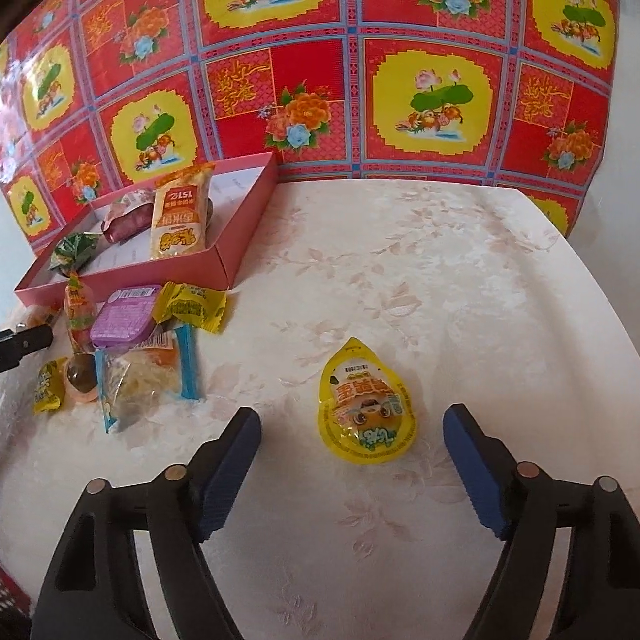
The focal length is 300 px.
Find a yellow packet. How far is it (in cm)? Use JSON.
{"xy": [367, 421], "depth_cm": 9.8}
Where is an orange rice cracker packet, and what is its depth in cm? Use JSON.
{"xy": [178, 225], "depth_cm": 16.9}
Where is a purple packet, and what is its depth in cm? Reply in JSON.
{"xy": [124, 323], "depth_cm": 13.9}
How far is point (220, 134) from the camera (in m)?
0.235
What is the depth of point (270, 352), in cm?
14.5
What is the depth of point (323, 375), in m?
0.117
